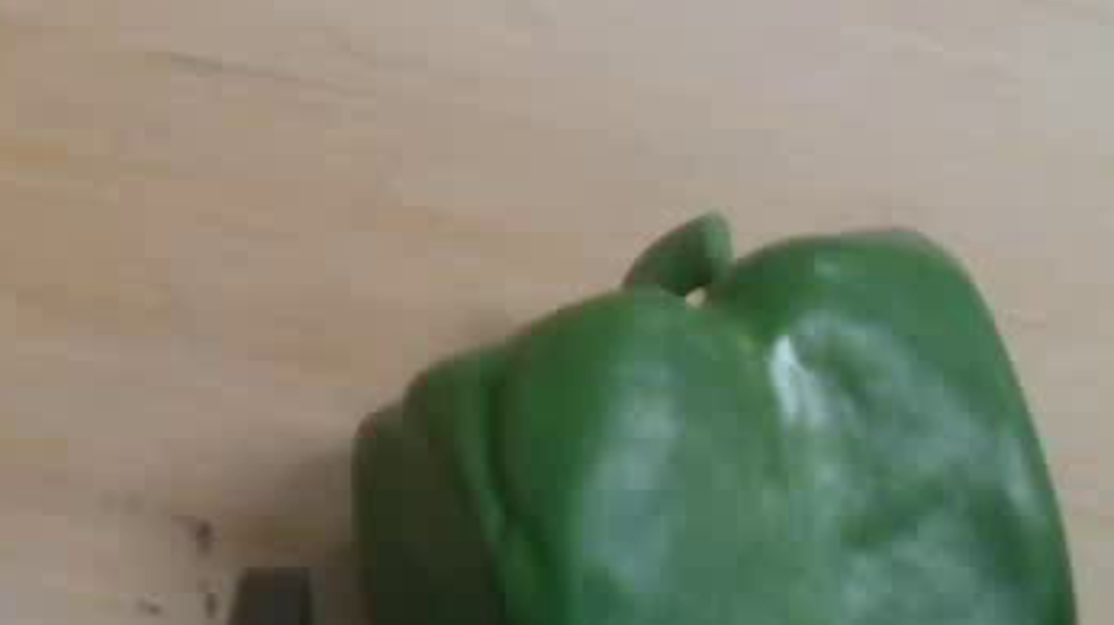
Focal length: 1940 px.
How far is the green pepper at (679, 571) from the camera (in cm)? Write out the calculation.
Real size ≈ 7.5 cm
Edge pixels: (367, 596), (1064, 541)
Size in the image = sqrt((1064 - 367)^2 + (596 - 541)^2) = 699 px
Depth = focal length * real size / size in the image = 1940 * 7.5 / 699 = 20.8 cm
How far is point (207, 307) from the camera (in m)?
0.26
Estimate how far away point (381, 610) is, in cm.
22.4
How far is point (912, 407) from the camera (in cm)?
19.9
